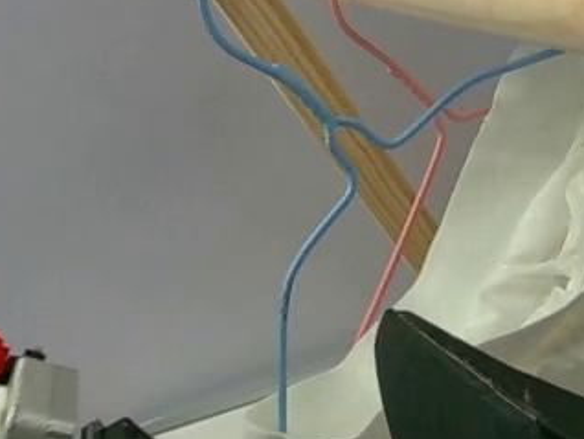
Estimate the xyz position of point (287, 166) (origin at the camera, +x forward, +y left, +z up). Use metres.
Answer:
(0.849, 0.008, 0.062)

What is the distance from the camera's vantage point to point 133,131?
0.824 m

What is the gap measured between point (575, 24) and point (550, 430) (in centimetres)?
14.7

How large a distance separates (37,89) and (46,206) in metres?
0.173

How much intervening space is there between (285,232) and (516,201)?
23.49 inches

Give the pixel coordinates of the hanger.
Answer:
(303,98)

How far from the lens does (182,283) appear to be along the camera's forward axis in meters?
0.974

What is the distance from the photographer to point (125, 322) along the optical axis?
1027 millimetres

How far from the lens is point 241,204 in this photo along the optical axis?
2.908ft

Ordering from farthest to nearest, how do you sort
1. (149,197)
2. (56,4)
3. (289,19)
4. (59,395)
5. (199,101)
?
(149,197)
(199,101)
(56,4)
(289,19)
(59,395)

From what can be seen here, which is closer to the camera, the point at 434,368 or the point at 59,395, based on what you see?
the point at 434,368

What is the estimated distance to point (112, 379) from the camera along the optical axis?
3.630 ft

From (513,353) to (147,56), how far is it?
23.63 inches

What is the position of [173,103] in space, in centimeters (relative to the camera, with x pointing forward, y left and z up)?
(80.1, 13.3, 13.0)

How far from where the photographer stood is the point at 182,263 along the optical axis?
949 millimetres

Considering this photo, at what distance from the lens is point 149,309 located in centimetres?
100.8

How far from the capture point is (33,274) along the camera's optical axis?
3.196ft

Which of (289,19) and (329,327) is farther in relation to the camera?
(329,327)
